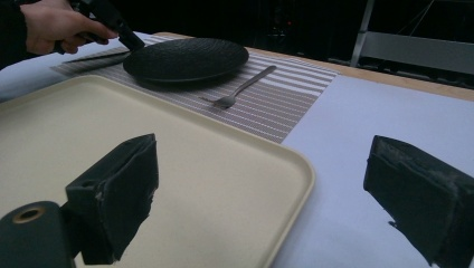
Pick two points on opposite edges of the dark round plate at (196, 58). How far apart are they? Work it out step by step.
Real size ≈ 20.4 cm
Opposite edges: (123, 63), (248, 56)
Size in the image = √((248 − 123)² + (63 − 56)²) = 125 px
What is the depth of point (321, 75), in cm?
39.6
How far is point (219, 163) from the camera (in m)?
0.230
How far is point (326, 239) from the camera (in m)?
0.169
